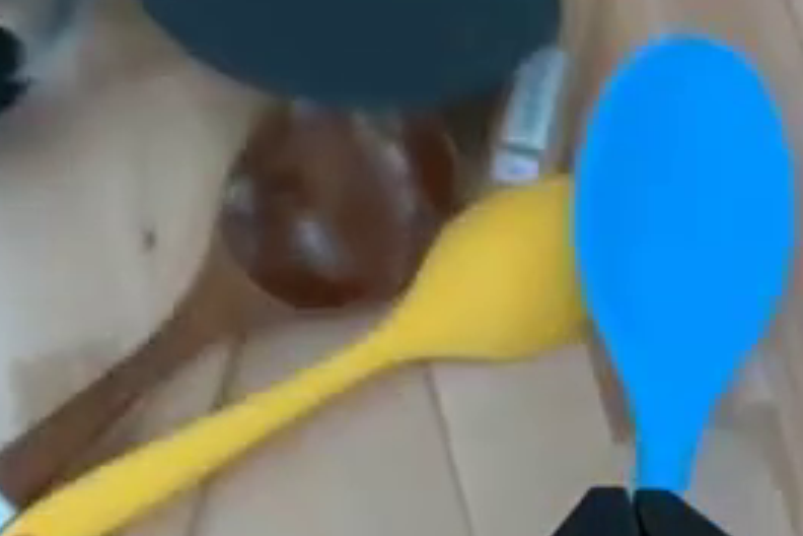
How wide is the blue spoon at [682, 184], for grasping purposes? 5.2 cm
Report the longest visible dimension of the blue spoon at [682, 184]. 10.6 cm
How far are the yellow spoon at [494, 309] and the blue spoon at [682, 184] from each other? 6.0 cm
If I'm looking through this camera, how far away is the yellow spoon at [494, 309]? 26.6 cm
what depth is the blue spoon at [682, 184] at 24.6 cm
